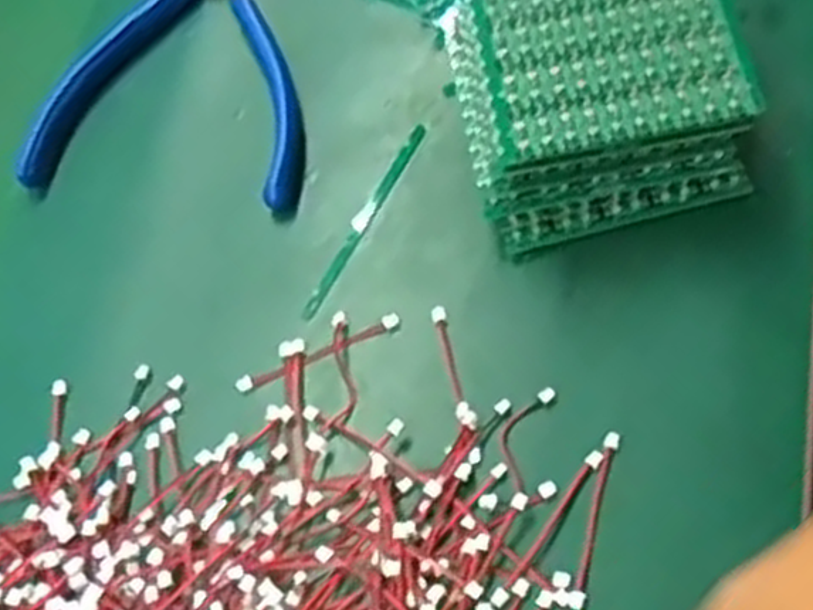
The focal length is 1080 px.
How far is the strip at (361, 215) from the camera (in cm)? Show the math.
Endpoints: (422, 123), (302, 318)
Physical size ≈ 8.2 cm
Apparent size = √((422 − 302)² + (318 − 123)²) = 229 px
Depth = focal length × physical size ÷ apparent size = 1080 × 8.2 ÷ 229 = 38.7 cm
